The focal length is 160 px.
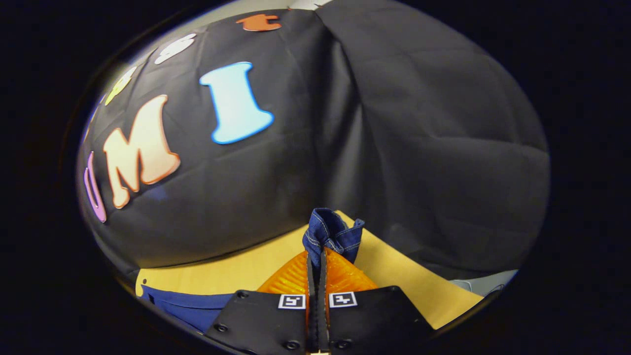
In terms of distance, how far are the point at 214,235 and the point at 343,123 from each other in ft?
2.047

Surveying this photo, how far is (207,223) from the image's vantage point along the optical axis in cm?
35.9

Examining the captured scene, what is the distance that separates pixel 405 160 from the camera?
0.530 m

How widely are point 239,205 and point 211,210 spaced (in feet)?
0.291

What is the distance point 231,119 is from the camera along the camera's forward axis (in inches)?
13.13

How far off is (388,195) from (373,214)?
0.140 meters

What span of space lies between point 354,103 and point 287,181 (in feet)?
1.368

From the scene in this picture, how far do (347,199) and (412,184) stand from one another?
0.952 feet

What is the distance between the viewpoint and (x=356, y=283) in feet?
0.257

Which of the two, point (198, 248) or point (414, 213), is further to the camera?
point (414, 213)

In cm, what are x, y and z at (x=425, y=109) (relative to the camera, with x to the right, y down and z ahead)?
(37.4, -27.7, 38.3)

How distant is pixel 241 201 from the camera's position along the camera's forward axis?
40.4 centimetres

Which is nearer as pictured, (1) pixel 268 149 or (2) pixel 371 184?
(1) pixel 268 149

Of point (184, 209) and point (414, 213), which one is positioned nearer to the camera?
point (184, 209)

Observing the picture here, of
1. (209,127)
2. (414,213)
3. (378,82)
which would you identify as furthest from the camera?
(414,213)

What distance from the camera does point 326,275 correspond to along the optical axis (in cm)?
9.1

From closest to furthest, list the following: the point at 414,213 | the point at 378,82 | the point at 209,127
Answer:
the point at 209,127, the point at 378,82, the point at 414,213

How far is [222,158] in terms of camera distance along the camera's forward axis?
0.348m

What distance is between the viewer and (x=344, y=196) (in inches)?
25.43

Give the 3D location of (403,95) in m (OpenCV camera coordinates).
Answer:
(0.296, -0.330, 0.397)

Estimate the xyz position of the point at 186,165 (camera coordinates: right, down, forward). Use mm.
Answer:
(-333, -45, 298)

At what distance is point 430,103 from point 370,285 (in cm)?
58.5

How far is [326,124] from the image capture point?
505 mm
